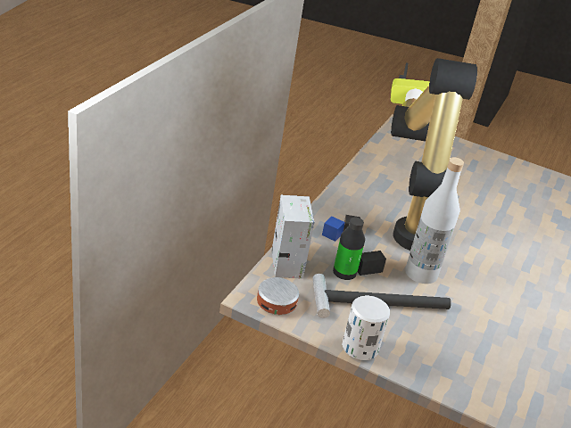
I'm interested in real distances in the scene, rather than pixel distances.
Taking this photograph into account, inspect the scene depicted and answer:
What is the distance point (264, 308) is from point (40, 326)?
1.299 m

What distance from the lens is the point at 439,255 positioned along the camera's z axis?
168.9cm

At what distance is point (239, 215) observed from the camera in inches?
99.50

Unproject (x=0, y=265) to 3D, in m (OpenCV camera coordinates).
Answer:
(-1.037, 0.187, 2.818)

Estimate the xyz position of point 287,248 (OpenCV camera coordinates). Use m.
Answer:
(0.005, 0.072, 1.633)

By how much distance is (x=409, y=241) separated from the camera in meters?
1.808

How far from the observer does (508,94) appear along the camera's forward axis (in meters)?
4.599

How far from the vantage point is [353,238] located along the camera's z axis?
1646 millimetres

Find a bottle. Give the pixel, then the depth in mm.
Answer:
(350, 251), 1658 mm

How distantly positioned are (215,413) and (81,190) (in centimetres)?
105.7

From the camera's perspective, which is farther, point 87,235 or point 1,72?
point 1,72

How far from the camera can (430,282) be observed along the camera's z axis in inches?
68.25

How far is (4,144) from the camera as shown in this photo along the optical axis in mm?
3457

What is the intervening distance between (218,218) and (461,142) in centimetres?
76.7

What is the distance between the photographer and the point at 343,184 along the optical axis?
202.0 cm

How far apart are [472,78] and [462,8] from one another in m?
3.408

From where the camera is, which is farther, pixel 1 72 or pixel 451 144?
pixel 1 72

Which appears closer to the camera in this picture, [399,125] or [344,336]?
[344,336]
